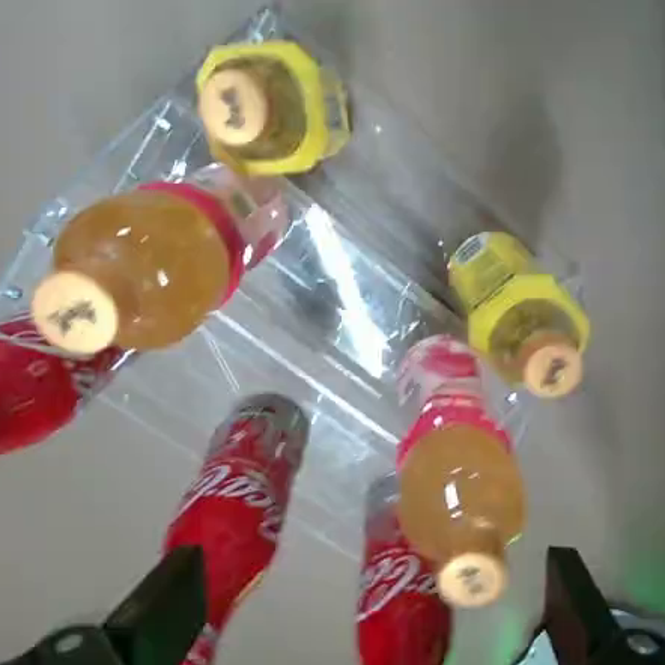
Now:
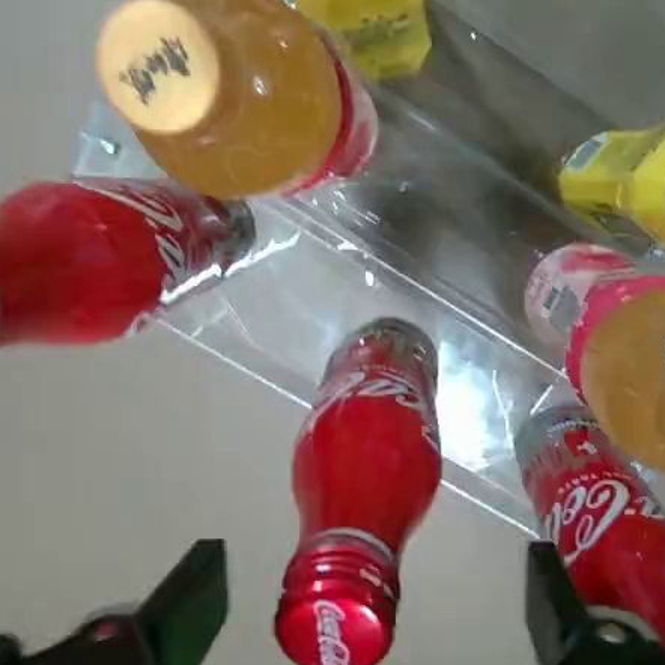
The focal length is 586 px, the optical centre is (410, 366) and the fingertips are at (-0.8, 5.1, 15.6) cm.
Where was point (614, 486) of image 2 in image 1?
[410, 562]
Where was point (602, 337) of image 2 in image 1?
[414, 451]
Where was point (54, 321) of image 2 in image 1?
out of view
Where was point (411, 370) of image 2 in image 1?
[270, 462]
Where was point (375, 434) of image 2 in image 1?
[221, 532]
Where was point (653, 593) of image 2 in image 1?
[407, 653]
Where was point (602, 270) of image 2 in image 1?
[447, 376]
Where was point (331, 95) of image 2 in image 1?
[218, 267]
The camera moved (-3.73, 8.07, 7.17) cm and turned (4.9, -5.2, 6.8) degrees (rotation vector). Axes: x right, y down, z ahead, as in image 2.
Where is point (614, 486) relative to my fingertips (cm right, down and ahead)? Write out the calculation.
In image 1: (410, 562)
Lens distortion: small
Without the rotation = (410, 562) rotated by (-4.9, 5.2, -6.8) degrees = (491, 616)
Parallax in y = 616 - 486 = 130 px
Pixels from centre = 616 - 366 = 250 px
Depth = (focal length * move down - pixels from centre * move ahead) / parallax = (586 * 8.07 - 250 * 7.17) / 130 = (4729.02 - 1792.5) / 130 = 2936.52 / 130 = 22.6 cm
Right of the camera = (x - centre x) * depth / focal length = (614 - 410) * 22.6 / 586 = 7.9 cm
Down from the camera = (y - centre y) * depth / focal length = (486 - 366) * 22.6 / 586 = 4.6 cm
From the fingertips = (right, down, depth) - fingertips = (7.9, 4.6, 22.6) - (-0.8, 5.1, 15.6) = (8.7, -0.5, 7.0) cm
Between the fingers? no
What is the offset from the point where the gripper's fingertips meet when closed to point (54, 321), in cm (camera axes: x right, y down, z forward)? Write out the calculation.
In image 1: out of view, so can't triangulate
Estimated depth: about 15.0 cm
Right of the camera = (x - centre x) * depth / focal length = (54 - 410) * 15.0 / 586 = -9.1 cm
Down from the camera = (y - centre y) * depth / focal length = (321 - 366) * 15.0 / 586 = -1.2 cm
From the fingertips = (right, down, depth) - fingertips = (-9.1, -1.2, 15.0) - (-0.8, 5.1, 15.6) = (-8.3, -6.3, -0.6) cm
Between the fingers? no
